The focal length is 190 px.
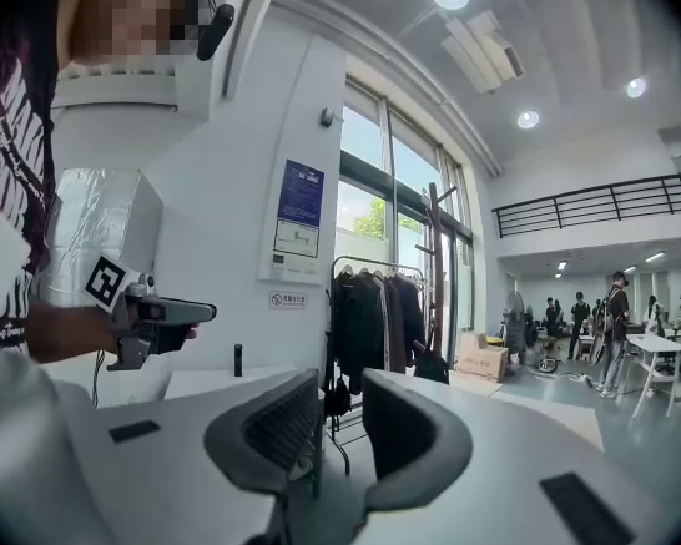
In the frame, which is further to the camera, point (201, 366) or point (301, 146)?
point (301, 146)

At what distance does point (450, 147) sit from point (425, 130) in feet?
2.644

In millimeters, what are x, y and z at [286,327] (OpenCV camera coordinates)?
(-344, 346, 1136)

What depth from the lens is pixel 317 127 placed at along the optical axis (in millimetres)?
1361

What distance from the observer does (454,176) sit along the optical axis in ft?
12.514

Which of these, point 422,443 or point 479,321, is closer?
point 422,443

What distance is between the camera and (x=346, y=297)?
126.7 cm

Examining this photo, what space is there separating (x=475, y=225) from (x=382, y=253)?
10.044 feet

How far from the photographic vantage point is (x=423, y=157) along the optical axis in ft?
10.364

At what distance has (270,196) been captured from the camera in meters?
1.128

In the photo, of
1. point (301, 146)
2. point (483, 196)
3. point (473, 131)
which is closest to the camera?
point (301, 146)

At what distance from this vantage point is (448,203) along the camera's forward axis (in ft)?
10.732

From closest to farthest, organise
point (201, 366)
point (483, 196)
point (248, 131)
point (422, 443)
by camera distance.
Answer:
point (422, 443)
point (201, 366)
point (248, 131)
point (483, 196)

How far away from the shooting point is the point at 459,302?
315.3 cm

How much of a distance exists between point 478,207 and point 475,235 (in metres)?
0.642

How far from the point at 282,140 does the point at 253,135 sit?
0.209 m

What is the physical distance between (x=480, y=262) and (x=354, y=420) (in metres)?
3.830

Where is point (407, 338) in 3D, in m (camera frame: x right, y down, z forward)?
(0.497, 0.490, 1.307)

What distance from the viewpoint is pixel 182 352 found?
0.811 m

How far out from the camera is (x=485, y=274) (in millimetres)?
3335

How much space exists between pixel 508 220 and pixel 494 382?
4026mm

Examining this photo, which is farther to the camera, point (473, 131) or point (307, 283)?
point (473, 131)

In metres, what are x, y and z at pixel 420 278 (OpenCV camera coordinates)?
(0.733, 0.054, 1.638)
